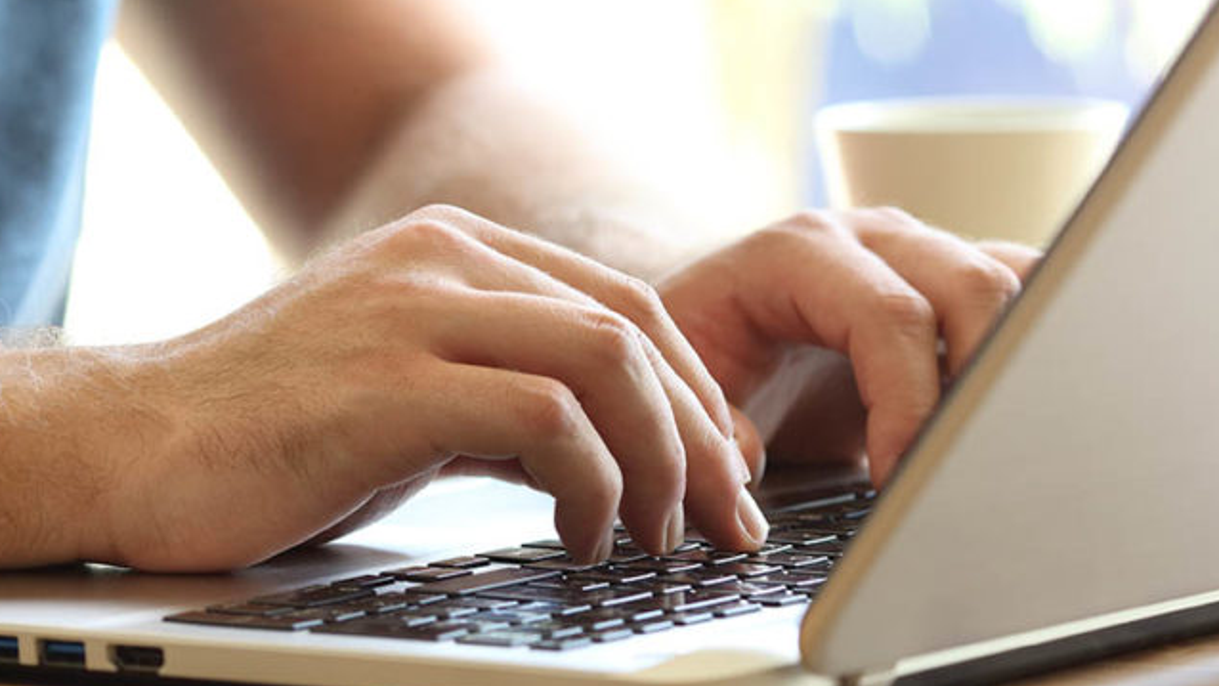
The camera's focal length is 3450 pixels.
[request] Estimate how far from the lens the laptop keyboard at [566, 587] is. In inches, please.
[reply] It's 31.1 inches away.
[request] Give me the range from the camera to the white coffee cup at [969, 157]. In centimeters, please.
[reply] Looks like 111.7 centimeters.
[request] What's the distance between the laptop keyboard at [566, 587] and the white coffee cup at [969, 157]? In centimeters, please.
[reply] That's roughly 36.4 centimeters.
